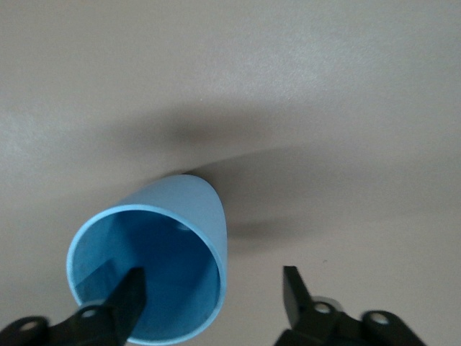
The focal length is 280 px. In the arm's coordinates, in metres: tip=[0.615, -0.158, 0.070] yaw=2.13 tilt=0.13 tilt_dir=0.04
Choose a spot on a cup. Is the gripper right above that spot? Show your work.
Cup: at (166, 230)
Going straight down, the gripper lands at: (213, 275)
Error right in the image ≈ -0.049 m
Error up in the image ≈ -0.003 m
Image right, in the arm's axes = (cos(yaw), sin(yaw)) = (cos(2.13), sin(2.13)) = (-0.531, 0.848)
Image up, in the arm's axes = (-sin(yaw), cos(yaw)) = (-0.848, -0.531)
Move = error right * image right + error up * image up = -0.049 * (-0.531, 0.848) + (-0.003) * (-0.848, -0.531) = (0.029, -0.040) m
New position = tip + move = (0.615, -0.158) + (0.029, -0.040) = (0.644, -0.198) m
Distance to move = sqrt(0.029^2 + (-0.040)^2) = 0.049 m
Lined up (within 0.02 m)? 0.049 >= 0.02, so no
